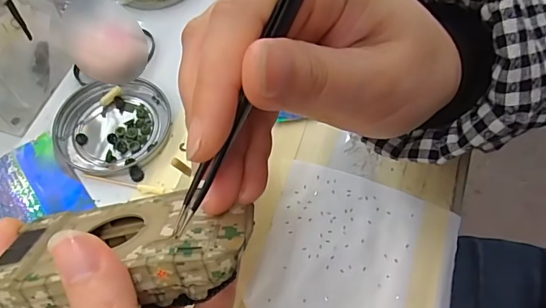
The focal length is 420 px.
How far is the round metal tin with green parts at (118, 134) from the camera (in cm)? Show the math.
Edge pixels: (52, 128), (171, 128)
Physical span ≈ 8.3 cm
Apparent span = 171 − 52 = 119 px
Depth = focal length × physical span ÷ apparent span = 420 × 8.3 ÷ 119 = 29.3 cm
